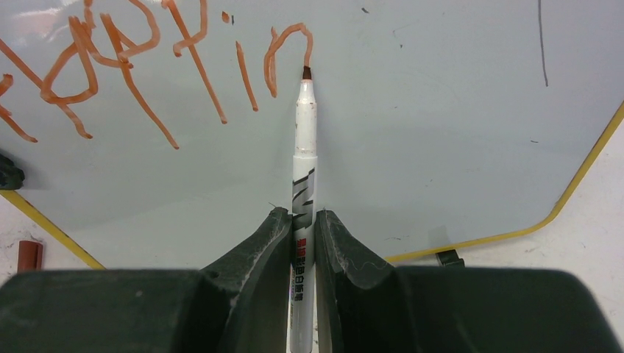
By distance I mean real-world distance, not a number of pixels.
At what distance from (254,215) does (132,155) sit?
0.222 feet

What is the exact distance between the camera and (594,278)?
0.237 meters

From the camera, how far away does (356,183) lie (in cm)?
16.9

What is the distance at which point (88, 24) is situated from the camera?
0.328 feet

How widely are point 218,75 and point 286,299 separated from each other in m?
0.086

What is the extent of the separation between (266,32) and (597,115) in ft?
0.557

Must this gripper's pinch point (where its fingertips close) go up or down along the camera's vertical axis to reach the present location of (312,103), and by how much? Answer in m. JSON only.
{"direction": "up", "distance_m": 0.046}

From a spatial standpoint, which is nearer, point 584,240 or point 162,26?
point 162,26

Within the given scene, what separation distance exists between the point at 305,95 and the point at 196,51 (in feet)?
0.136

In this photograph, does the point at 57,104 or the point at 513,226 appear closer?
the point at 57,104

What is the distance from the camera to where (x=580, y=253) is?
0.244 meters

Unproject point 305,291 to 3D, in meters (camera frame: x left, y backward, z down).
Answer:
(0.002, -0.130, 0.047)

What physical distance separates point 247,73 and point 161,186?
7.1 centimetres

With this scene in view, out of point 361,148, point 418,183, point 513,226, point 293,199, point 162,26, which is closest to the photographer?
point 162,26

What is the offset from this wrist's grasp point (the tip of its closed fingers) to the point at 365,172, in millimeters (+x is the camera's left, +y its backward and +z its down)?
(-31, -15, -20)

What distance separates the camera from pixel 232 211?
0.171m

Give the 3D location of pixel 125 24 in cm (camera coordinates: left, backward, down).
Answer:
(5.9, -10.2, -4.9)

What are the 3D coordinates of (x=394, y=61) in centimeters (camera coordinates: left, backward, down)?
(-3.3, -12.4, -4.5)

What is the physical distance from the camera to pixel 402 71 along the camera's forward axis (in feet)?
0.419

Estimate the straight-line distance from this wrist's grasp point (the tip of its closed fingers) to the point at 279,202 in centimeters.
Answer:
2.6

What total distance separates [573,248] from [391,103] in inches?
8.64

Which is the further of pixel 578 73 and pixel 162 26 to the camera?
pixel 578 73

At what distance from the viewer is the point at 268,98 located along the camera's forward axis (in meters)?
0.127

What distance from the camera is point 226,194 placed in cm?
16.1

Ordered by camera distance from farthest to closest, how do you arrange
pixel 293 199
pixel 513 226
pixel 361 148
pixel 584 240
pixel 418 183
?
pixel 584 240
pixel 513 226
pixel 418 183
pixel 361 148
pixel 293 199

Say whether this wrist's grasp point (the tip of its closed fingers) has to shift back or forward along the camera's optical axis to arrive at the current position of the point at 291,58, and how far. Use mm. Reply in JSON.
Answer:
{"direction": "back", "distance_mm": 32}

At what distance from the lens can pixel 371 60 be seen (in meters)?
0.123
